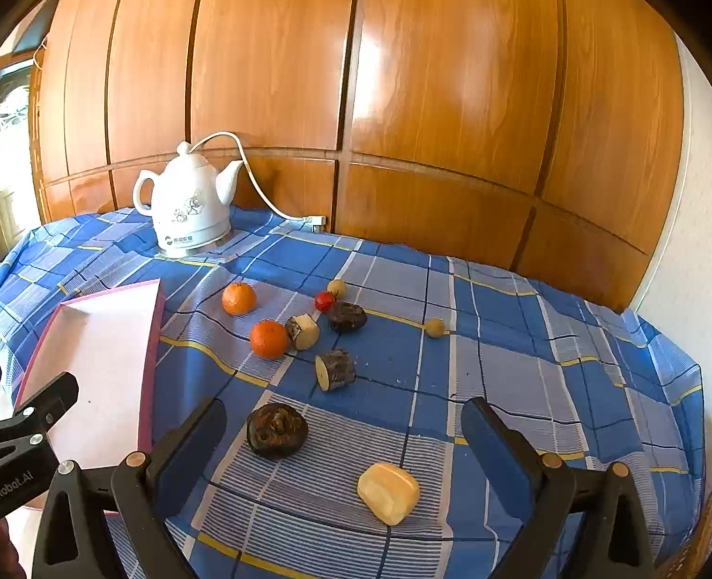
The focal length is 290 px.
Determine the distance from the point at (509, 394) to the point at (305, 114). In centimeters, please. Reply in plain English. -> It comes to 55 cm.
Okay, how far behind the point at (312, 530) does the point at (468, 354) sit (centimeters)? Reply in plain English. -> Around 18 cm deeper.
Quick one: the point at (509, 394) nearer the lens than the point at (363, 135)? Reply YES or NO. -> YES
